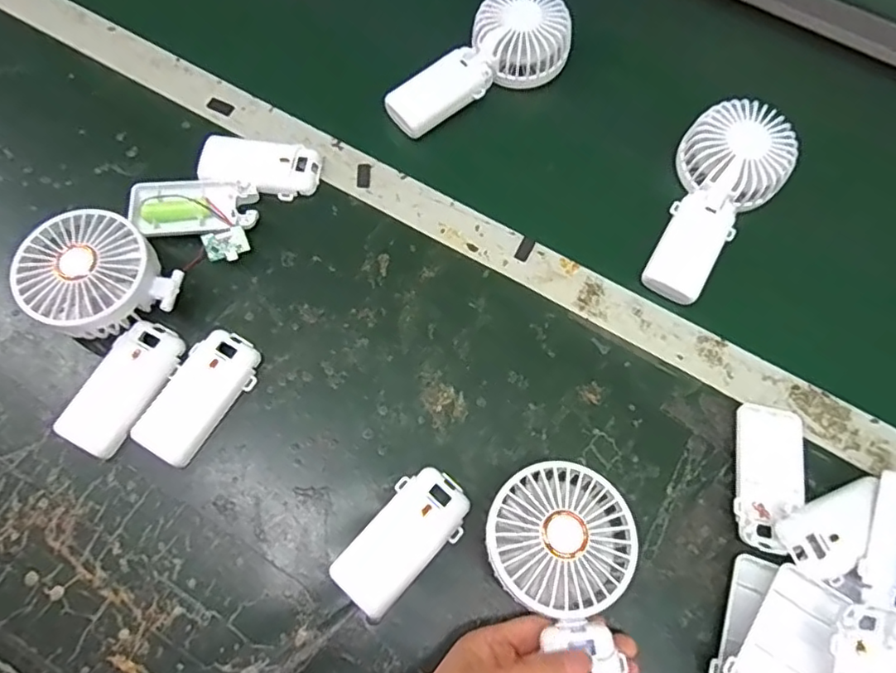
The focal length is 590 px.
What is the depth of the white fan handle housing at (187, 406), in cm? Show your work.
Endpoints: (244, 339), (156, 456)
Real size ≈ 10.1 cm
Size in pixels = √((244 - 156)² + (456 - 339)²) = 146 px
Distance from the camera = focal length · real size / size in pixels = 590 · 10.1 / 146 = 40.8 cm
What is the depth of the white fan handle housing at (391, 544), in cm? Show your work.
Endpoints: (455, 482), (346, 594)
Real size ≈ 10.0 cm
Size in pixels = √((455 - 346)² + (594 - 482)²) = 156 px
Distance from the camera = focal length · real size / size in pixels = 590 · 10.0 / 156 = 37.8 cm
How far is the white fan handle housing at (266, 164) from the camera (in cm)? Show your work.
Endpoints: (198, 162), (320, 176)
Real size ≈ 9.7 cm
Size in pixels = √((320 - 198)² + (176 - 162)²) = 123 px
Distance from the camera = focal length · real size / size in pixels = 590 · 9.7 / 123 = 46.5 cm
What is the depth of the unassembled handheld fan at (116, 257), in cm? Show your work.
Endpoints: (11, 291), (259, 197)
Real size ≈ 19.0 cm
Size in pixels = √((259 - 11)² + (291 - 197)²) = 265 px
Distance from the camera = focal length · real size / size in pixels = 590 · 19.0 / 265 = 42.3 cm
